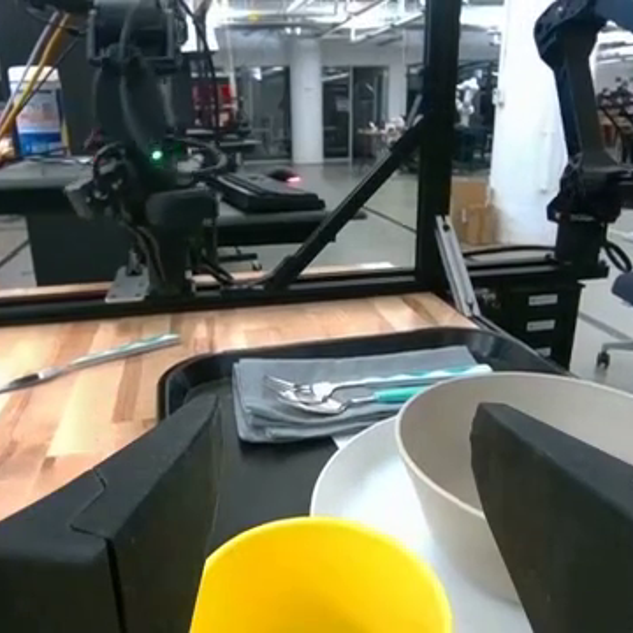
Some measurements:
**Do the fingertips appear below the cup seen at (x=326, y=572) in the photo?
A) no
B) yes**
A) no

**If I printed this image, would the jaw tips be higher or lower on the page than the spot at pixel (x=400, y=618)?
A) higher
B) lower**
A) higher

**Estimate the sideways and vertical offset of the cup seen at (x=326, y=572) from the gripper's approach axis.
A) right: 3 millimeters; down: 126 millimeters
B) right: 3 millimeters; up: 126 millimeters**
A) right: 3 millimeters; down: 126 millimeters

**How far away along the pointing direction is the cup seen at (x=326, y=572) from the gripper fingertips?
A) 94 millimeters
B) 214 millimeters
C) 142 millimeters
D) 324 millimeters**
A) 94 millimeters

